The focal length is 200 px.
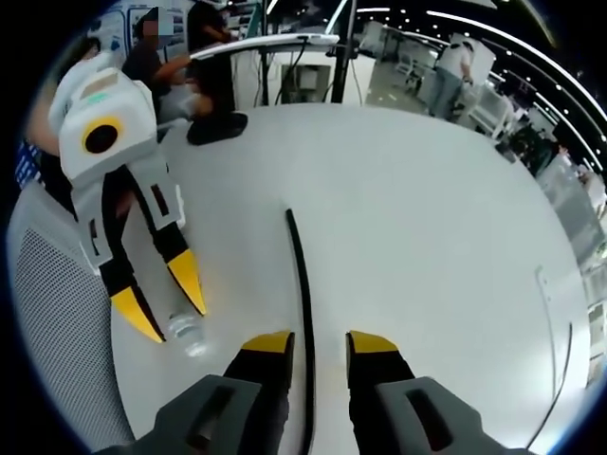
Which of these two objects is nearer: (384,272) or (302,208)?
(384,272)

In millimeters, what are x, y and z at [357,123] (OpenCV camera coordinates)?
(77, -196, 305)

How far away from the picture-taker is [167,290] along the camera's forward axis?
0.451 ft

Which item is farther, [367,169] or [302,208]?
[367,169]

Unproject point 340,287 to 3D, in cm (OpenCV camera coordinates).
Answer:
(2.2, 4.1, 15.5)

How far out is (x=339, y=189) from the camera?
8.37 inches

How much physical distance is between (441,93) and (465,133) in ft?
9.81

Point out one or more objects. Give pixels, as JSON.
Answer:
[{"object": "cable", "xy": [303, 275]}]

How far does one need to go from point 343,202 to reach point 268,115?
230 millimetres

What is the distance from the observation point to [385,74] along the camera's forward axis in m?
3.18

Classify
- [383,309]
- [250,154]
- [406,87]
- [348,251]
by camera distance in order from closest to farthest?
1. [383,309]
2. [348,251]
3. [250,154]
4. [406,87]

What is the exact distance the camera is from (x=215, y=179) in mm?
208

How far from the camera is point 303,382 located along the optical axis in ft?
0.38

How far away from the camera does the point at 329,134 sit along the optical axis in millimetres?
275

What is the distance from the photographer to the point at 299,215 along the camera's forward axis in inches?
7.44

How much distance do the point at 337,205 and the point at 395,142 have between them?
0.615 ft

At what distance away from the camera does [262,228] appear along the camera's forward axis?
17.8 centimetres

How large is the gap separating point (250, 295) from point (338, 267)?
7.4 cm
